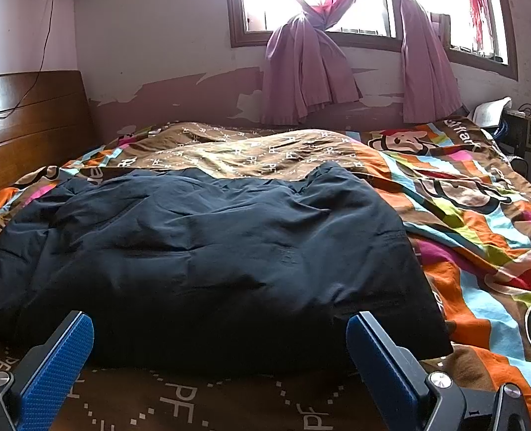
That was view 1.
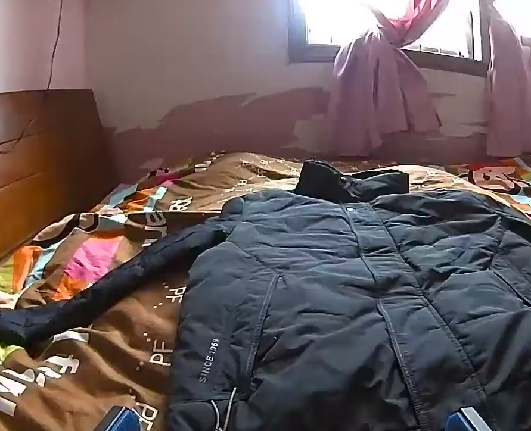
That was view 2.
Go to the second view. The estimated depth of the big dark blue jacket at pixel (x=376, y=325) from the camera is 34.7 centimetres.
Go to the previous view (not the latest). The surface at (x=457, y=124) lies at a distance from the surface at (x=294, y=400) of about 152.0 centimetres.
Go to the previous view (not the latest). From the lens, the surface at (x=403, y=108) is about 142.5 centimetres away.
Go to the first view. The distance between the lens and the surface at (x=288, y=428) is 16.7 centimetres.
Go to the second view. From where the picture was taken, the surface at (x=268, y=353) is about 31.5 centimetres away.
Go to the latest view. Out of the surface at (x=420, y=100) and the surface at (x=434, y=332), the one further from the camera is the surface at (x=420, y=100).
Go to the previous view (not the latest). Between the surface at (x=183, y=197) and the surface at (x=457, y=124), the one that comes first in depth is the surface at (x=183, y=197).
